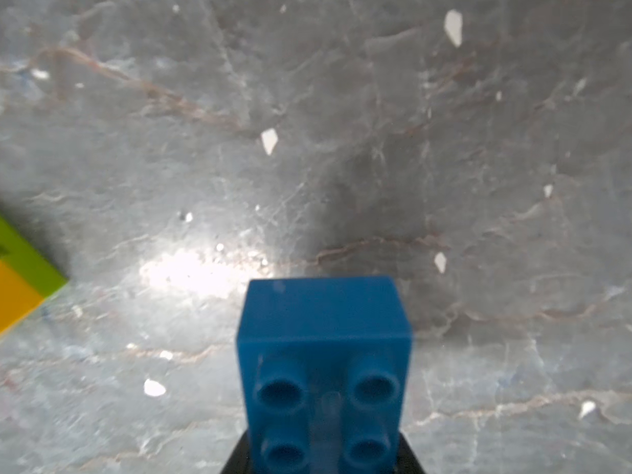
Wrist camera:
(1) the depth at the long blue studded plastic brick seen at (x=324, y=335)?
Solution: It's about 5.9 centimetres away.
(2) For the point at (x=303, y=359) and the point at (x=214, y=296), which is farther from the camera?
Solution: The point at (x=214, y=296) is farther.
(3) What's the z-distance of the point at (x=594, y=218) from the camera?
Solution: Around 9.3 centimetres.
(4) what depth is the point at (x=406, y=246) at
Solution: The camera is 10.0 centimetres from the point at (x=406, y=246).
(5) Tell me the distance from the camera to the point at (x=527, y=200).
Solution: The depth is 9.3 centimetres.
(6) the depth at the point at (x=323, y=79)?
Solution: About 8.7 centimetres from the camera.
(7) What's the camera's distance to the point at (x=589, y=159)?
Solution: 8.7 centimetres.
